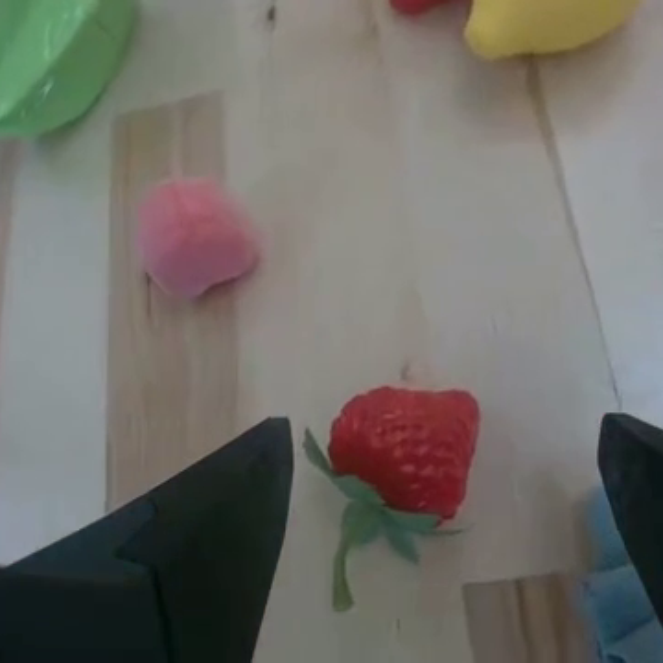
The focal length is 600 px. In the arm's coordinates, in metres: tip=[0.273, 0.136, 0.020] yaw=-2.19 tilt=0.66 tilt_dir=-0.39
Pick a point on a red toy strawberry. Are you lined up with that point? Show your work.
Red toy strawberry: pixel (402, 430)
Where the gripper would land if it went straight down: (455, 446)
Error right in the image ≈ -0.011 m
Error up in the image ≈ 0.003 m
Image right, in the arm's axes = (cos(yaw), sin(yaw)) = (cos(-2.19), sin(-2.19)) = (-0.580, -0.814)
Image up, in the arm's axes = (-sin(yaw), cos(yaw)) = (0.814, -0.580)
Move = error right × image right + error up × image up = -0.011 × (-0.580, -0.814) + 0.003 × (0.814, -0.580) = (0.009, 0.007) m
Target = tip + move = (0.273, 0.136) + (0.009, 0.007) = (0.282, 0.143) m
Distance to move = √(0.009² + 0.007²) = 0.011 m
Lined up (within 0.02 m)? 0.011 < 0.02, so yes
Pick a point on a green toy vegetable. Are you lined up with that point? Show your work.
Green toy vegetable: pixel (34, 48)
Where the gripper would land if it went straight down: (455, 446)
Error right in the image ≈ -0.118 m
Error up in the image ≈ 0.114 m
Image right, in the arm's axes = (cos(yaw), sin(yaw)) = (cos(-2.19), sin(-2.19)) = (-0.580, -0.814)
Image up, in the arm's axes = (-sin(yaw), cos(yaw)) = (0.814, -0.580)
Move = error right × image right + error up × image up = -0.118 × (-0.580, -0.814) + 0.114 × (0.814, -0.580) = (0.161, 0.030) m
Target = tip + move = (0.273, 0.136) + (0.161, 0.030) = (0.434, 0.166) m
Distance to move = √(0.161² + 0.030²) = 0.164 m
Lined up (within 0.02 m)? 0.164 ≥ 0.02, so no
